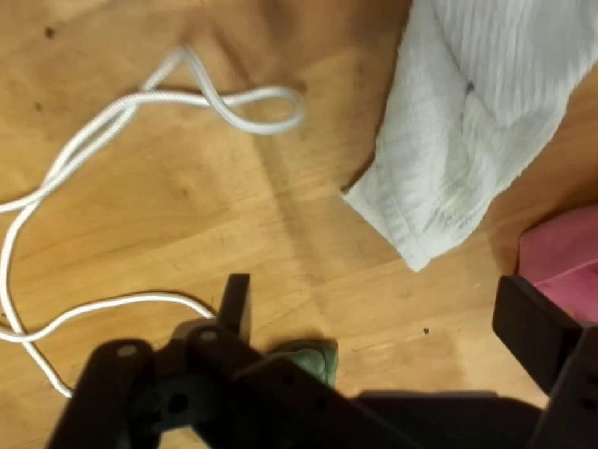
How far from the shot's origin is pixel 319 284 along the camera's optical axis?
355mm

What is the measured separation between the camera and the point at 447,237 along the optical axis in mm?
295

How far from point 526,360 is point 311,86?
20.0cm

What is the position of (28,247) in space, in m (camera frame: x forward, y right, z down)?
(0.339, -0.203, 0.017)

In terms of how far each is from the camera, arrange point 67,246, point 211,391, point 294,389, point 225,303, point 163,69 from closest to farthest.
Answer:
point 294,389 → point 211,391 → point 225,303 → point 163,69 → point 67,246

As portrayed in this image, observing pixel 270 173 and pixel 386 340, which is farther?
pixel 386 340

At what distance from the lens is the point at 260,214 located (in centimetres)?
32.5

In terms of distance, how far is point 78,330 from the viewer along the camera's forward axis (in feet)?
1.24

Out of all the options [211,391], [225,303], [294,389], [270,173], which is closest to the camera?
[294,389]

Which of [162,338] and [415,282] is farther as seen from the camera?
[162,338]

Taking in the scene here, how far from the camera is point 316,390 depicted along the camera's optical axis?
0.09 meters

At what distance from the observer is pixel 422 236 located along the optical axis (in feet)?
0.94

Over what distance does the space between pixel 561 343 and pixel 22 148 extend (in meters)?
0.32

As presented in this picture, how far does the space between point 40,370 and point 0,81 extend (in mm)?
253

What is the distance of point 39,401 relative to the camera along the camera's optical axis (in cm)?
42.0

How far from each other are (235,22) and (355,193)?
13.2 cm

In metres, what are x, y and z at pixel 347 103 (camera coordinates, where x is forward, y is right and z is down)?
(0.288, 0.031, -0.076)

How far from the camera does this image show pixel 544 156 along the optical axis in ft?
1.00

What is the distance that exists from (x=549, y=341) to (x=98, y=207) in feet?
0.96

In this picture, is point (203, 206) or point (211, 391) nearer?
point (211, 391)

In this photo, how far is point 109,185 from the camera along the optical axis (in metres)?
0.31

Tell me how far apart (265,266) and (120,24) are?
0.614 feet

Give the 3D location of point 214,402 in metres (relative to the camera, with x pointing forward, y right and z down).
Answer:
(0.115, -0.021, 0.045)
